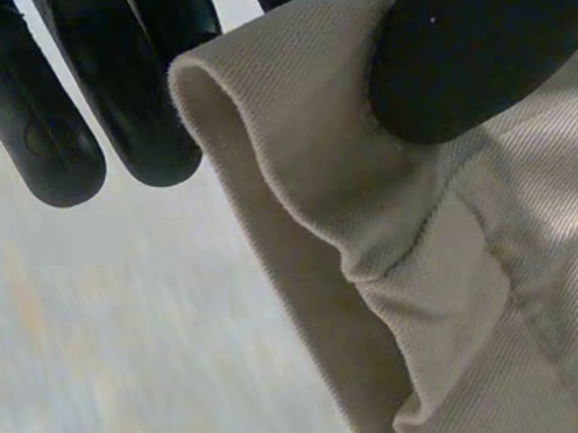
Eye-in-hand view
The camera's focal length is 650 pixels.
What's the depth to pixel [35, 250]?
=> 0.583 m.
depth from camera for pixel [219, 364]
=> 0.560 m.
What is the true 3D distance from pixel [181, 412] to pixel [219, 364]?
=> 0.051 m.
